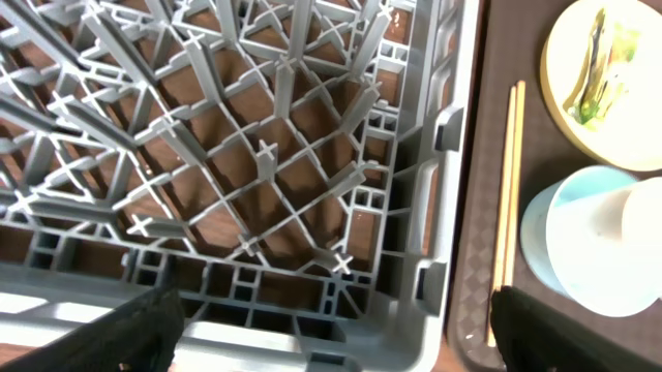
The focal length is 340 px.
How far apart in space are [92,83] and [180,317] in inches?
9.46

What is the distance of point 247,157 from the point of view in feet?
0.893

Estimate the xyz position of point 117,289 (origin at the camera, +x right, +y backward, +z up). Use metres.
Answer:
(-0.144, -0.222, -0.069)

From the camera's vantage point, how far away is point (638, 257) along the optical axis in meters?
0.222

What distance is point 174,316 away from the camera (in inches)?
3.74

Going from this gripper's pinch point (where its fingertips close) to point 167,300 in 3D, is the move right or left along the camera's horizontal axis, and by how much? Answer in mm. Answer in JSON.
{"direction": "left", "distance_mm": 44}

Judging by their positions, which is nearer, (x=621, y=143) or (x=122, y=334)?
(x=122, y=334)

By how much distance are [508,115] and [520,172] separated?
5.5cm

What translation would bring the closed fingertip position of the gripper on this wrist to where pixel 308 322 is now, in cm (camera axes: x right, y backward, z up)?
(-1.7, -15.3, -6.7)

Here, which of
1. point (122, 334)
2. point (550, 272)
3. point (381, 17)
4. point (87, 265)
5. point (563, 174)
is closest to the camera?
point (122, 334)

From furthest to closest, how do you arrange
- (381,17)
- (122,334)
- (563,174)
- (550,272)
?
1. (563,174)
2. (550,272)
3. (381,17)
4. (122,334)

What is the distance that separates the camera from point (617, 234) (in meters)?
0.225

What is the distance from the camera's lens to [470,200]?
29.9 cm

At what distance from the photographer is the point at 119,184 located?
24.8 centimetres

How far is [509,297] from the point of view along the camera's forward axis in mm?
87

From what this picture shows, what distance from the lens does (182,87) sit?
272 millimetres

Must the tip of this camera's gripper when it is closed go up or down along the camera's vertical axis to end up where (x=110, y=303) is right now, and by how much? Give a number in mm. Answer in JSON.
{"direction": "down", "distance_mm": 32}

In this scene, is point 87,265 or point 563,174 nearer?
point 87,265

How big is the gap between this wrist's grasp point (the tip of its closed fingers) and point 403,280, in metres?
0.133

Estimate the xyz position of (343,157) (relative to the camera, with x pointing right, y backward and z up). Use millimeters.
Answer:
(9, -286, 25)

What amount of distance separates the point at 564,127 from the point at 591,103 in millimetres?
33

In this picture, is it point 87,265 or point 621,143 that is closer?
point 87,265

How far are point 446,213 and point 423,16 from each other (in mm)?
195

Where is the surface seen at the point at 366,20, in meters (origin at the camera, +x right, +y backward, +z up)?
(0.030, -0.301, 0.150)

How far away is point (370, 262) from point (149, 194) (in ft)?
0.586

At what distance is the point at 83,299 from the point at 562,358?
22.6 centimetres

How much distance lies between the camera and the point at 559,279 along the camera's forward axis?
10.03 inches
